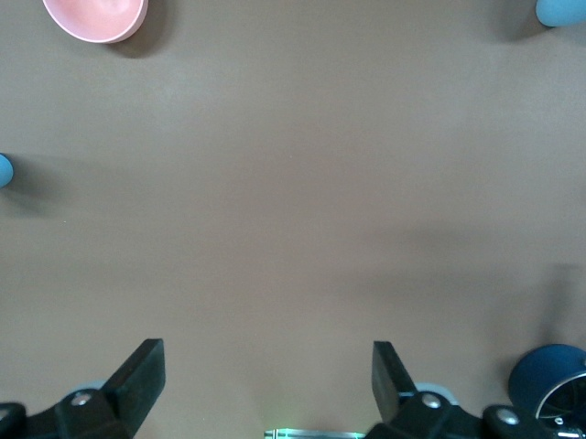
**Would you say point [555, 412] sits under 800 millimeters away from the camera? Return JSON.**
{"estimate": true}

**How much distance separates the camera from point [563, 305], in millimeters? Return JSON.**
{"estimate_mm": 602}

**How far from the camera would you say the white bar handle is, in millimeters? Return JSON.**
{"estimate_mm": null}

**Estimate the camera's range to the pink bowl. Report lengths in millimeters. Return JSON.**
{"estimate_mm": 489}

